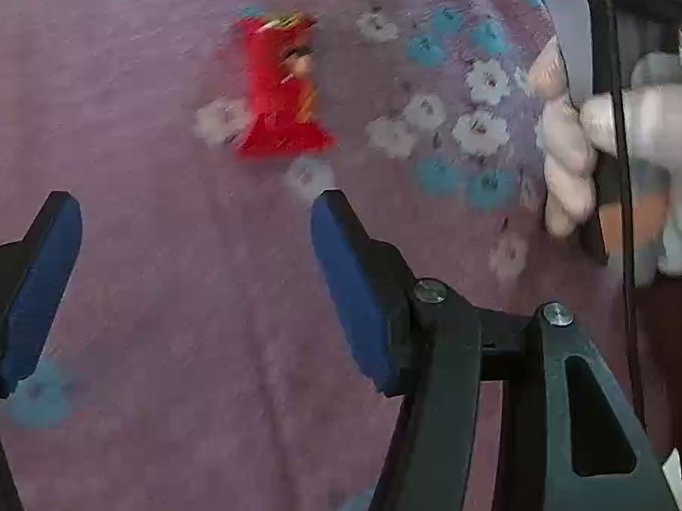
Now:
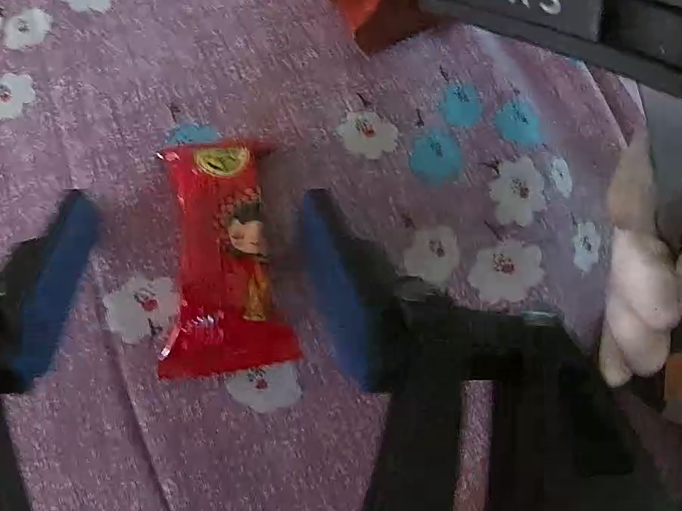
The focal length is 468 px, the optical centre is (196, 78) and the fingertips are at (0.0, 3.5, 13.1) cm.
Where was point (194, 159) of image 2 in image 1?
[261, 21]
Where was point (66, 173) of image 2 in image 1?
[167, 30]
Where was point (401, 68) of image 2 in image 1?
out of view
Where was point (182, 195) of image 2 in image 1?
[252, 45]
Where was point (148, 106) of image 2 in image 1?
out of view
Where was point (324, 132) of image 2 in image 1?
[347, 22]
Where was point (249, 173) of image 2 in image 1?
[301, 28]
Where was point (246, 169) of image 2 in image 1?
[299, 25]
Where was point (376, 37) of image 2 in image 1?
out of view
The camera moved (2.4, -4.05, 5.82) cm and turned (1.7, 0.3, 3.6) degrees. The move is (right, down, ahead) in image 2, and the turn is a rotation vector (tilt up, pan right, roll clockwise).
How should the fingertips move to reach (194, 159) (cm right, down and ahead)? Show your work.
Same point in image 1: (261, 21)
Lens distortion: small
Without the rotation = (261, 21) rotated by (-1.7, -0.3, -3.6) degrees = (255, 31)
Disparity in y = 31 - 159 = -128 px
Pixels from centre = 31 - 78 = -47 px
Depth = (focal length · move down - pixels from centre · move ahead) / disparity = (468 · (-4.05) - (-47) · 5.82) / (-128) = (-1895.4 - (-273.54)) / (-128) = -1621.86 / (-128) = 12.7 cm
Right of the camera = (x - centre x) · depth / focal length = (194 - 196) · 12.7 / 468 = -0.1 cm
Down from the camera = (y - centre y) · depth / focal length = (159 - 78) · 12.7 / 468 = 2.2 cm
From the fingertips = (right, down, depth) - fingertips = (-0.1, 2.2, 12.7) - (0.0, 3.5, 13.1) = (-0.1, -1.3, -0.4) cm
Would the fingertips close on that exact spot? maybe
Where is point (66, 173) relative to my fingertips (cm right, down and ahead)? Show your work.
Same point in image 1: (167, 30)
Lens distortion: small
Without the rotation = (167, 30) rotated by (-1.7, -0.3, -3.6) degrees = (162, 46)
Disparity in y = 46 - 173 = -127 px
Pixels from centre = 46 - 78 = -32 px
Depth = (focal length · move down - pixels from centre · move ahead) / disparity = (468 · (-4.05) - (-32) · 5.82) / (-127) = (-1895.4 - (-186.24)) / (-127) = -1709.16 / (-127) = 13.5 cm
Right of the camera ≈ -3.9 cm
Down from the camera ≈ 2.9 cm
From the fingertips = (right, down, depth) - fingertips = (-3.9, 2.9, 13.5) - (0.0, 3.5, 13.1) = (-3.9, -0.6, 0.4) cm
Would the fingertips close on that exact spot? maybe
